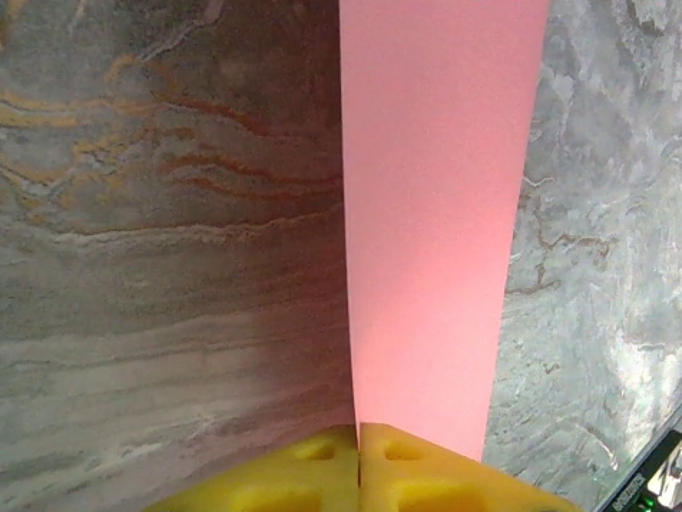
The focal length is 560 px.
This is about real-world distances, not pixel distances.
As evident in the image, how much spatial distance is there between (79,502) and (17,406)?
0.073ft

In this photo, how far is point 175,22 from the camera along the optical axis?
7.5cm

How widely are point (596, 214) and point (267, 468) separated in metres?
0.163

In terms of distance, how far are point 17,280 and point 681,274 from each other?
32.6 cm

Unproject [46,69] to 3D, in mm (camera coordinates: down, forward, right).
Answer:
(-22, 67, -35)

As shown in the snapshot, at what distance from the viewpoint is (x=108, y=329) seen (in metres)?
0.084

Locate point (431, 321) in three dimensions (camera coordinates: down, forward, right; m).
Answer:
(0.015, 0.126, 0.020)

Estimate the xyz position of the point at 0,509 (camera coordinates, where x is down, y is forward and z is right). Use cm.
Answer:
(3.7, 8.1, -4.9)

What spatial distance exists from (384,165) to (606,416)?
0.252 meters

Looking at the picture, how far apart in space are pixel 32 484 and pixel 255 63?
0.071 metres

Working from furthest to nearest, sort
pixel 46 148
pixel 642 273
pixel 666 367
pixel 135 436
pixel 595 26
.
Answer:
pixel 666 367 > pixel 642 273 > pixel 595 26 > pixel 135 436 > pixel 46 148

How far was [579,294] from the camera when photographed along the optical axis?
0.690ft

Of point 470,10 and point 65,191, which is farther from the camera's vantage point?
point 470,10

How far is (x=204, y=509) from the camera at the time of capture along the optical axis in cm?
6.6

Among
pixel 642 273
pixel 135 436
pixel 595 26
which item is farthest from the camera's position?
pixel 642 273

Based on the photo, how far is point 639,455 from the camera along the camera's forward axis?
387 millimetres

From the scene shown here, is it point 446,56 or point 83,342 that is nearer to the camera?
point 83,342

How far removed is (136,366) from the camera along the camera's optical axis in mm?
89

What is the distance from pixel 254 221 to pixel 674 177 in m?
0.221

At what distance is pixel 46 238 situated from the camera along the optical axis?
0.074 metres

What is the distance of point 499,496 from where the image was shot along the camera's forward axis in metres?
0.067

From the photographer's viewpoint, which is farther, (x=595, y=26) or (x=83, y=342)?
(x=595, y=26)

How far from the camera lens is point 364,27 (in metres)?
0.093
